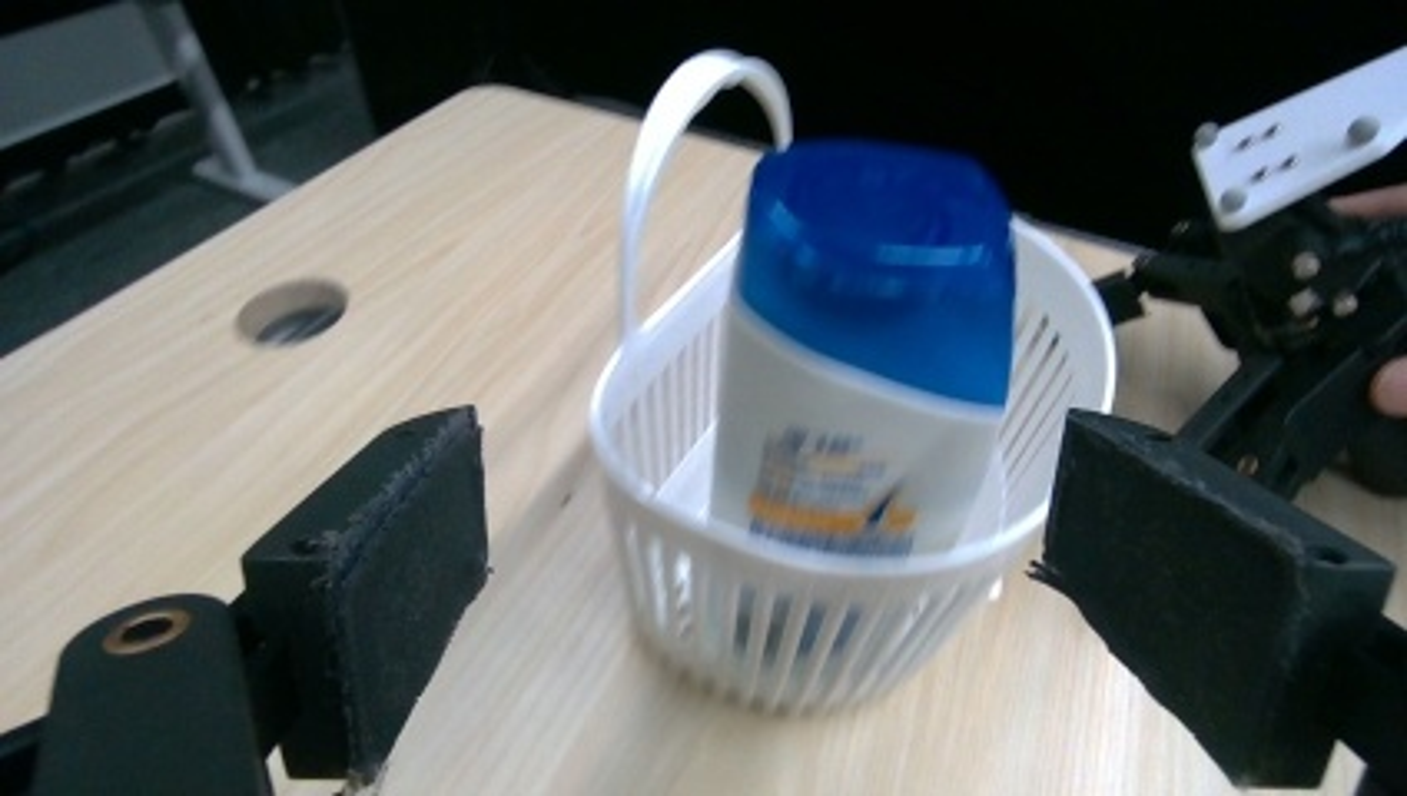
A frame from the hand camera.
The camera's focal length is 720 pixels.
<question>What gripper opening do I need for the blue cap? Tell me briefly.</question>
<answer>Around 4.5 cm across.</answer>
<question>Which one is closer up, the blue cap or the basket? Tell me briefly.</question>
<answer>Should be the blue cap.</answer>
